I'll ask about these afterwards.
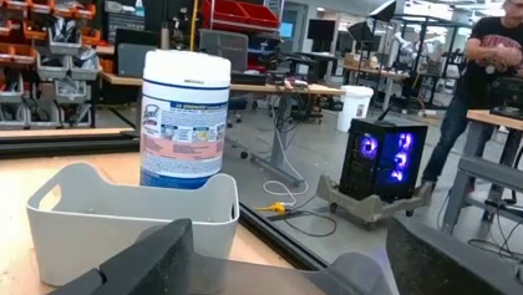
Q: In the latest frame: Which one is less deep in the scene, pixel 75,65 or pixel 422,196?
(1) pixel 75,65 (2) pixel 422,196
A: 1
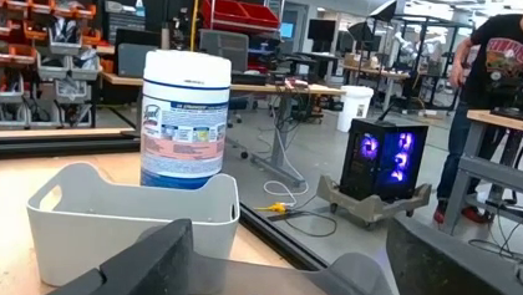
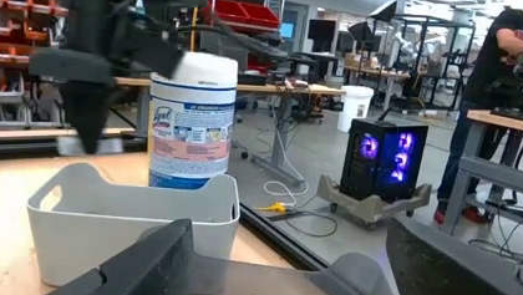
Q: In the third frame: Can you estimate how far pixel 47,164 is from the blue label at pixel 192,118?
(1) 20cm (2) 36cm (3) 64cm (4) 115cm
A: 2
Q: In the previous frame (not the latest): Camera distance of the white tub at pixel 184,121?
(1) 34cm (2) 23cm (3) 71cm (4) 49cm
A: 4
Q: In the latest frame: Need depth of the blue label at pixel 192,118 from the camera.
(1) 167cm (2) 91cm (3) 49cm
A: 3
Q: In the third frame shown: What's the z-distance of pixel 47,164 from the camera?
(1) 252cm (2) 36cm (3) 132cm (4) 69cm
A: 4
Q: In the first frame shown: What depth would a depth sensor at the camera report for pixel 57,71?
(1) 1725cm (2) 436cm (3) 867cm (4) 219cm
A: 4
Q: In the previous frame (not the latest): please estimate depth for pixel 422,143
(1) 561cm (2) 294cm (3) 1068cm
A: 2
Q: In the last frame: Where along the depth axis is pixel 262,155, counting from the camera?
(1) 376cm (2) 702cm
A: 1
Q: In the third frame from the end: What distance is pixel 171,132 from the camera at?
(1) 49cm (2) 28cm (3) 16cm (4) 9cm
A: 1
